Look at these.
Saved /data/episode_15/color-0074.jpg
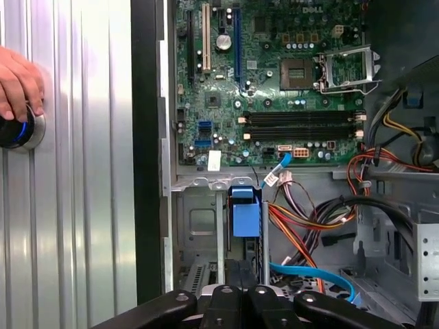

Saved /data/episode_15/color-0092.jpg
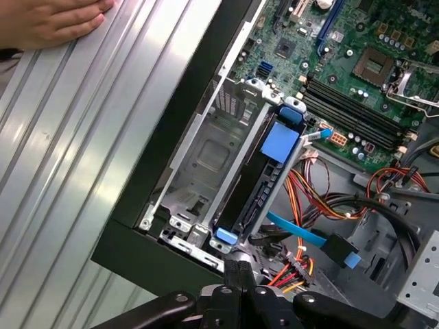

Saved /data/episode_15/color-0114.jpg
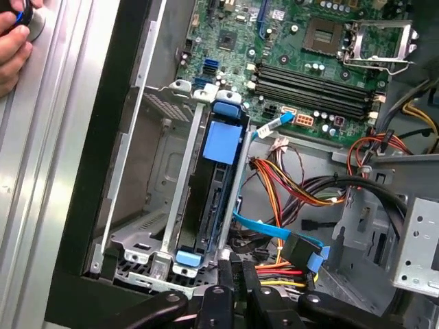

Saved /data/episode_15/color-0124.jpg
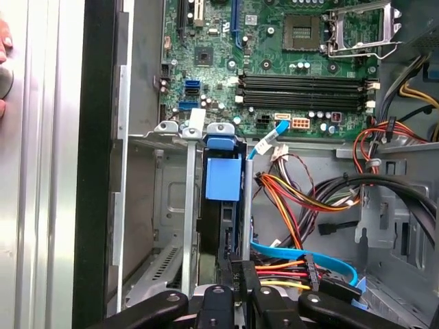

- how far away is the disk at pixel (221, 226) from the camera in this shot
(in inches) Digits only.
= 6.9
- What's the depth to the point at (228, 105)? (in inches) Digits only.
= 12.1
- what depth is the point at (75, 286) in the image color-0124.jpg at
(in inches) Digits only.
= 6.2
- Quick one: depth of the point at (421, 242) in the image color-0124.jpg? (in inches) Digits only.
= 11.1
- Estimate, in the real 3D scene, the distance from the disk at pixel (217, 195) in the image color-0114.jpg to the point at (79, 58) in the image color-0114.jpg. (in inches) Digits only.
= 11.5
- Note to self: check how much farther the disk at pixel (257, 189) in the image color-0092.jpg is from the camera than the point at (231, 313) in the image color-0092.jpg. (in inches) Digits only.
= 4.9
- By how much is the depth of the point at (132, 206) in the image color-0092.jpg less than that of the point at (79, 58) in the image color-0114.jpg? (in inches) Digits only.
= 6.2
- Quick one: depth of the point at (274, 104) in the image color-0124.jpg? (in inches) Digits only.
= 11.9
